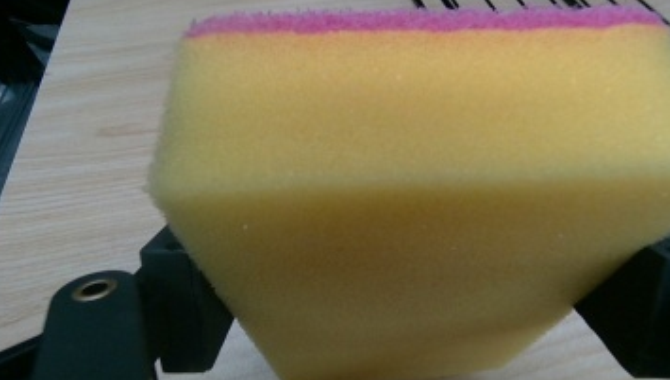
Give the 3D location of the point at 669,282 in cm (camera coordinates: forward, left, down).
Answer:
(6.4, -5.5, 1.5)

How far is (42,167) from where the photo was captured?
20.1 centimetres

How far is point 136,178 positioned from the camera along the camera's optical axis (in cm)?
19.6

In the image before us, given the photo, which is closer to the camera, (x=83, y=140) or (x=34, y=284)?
(x=34, y=284)

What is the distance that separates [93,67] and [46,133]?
5.1 cm

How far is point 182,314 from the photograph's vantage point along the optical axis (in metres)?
0.074

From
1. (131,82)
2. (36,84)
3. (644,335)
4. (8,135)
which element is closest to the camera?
(644,335)

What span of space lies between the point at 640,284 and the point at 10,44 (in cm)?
138.9

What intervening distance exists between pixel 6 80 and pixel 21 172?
1.214m

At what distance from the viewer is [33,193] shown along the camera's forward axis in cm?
19.3

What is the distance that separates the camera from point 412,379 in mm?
142

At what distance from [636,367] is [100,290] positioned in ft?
0.304

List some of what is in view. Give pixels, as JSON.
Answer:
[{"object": "yellow sponge", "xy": [442, 186]}]

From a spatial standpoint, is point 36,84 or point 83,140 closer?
point 83,140

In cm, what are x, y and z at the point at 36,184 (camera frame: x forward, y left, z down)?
(19.6, 13.6, -0.3)

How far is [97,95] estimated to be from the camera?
228 mm

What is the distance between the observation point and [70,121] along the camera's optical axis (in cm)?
21.8

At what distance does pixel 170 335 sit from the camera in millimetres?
75
